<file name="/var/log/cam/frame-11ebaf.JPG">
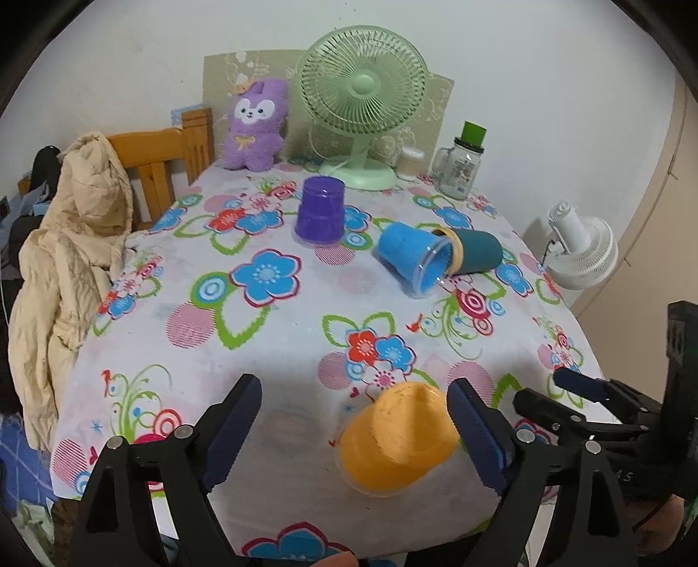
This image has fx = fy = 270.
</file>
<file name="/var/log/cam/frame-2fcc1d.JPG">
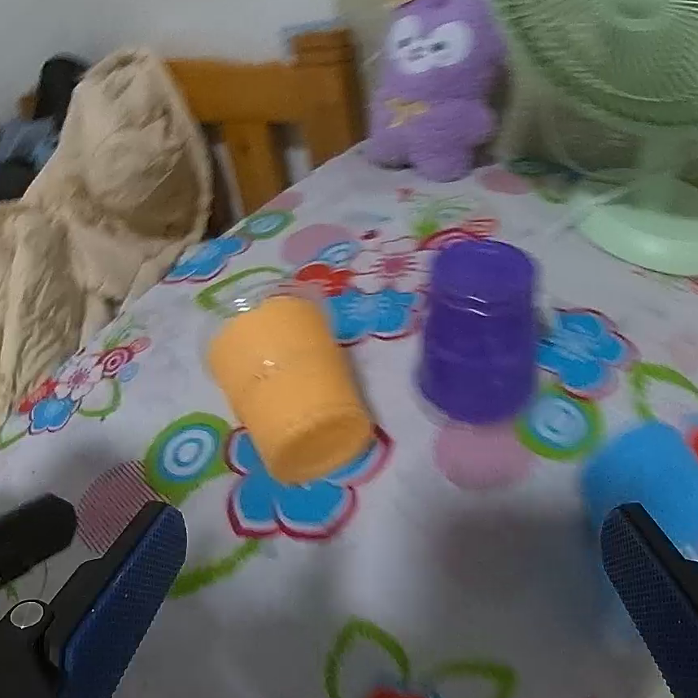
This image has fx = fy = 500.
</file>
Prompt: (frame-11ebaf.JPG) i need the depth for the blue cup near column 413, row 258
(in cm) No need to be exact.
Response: Approx. 28 cm

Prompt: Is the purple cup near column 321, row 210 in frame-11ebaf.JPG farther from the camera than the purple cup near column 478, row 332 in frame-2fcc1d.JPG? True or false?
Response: True

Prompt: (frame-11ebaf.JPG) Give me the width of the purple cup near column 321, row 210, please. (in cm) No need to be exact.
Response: Approx. 6 cm

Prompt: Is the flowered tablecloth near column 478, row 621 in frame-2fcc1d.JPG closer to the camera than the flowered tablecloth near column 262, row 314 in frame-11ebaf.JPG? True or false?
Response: True

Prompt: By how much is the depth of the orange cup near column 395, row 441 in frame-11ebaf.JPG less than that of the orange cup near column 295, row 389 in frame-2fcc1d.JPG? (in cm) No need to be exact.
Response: 9 cm

